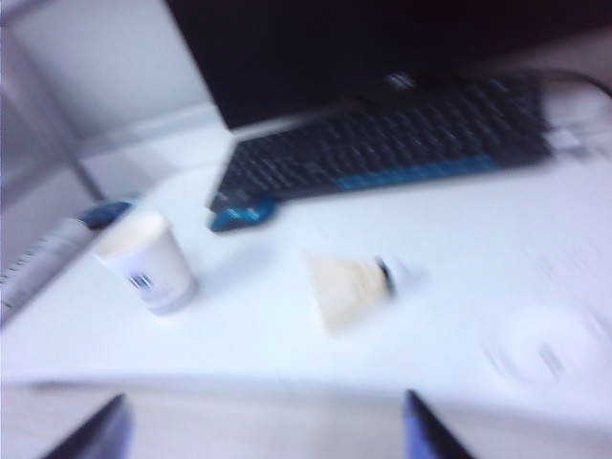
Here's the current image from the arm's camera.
the white paper cup at (139, 249) depth from viewpoint ... 15.6 in.
the white paper cup at (139, 249) left-right relation to gripper ... Left.
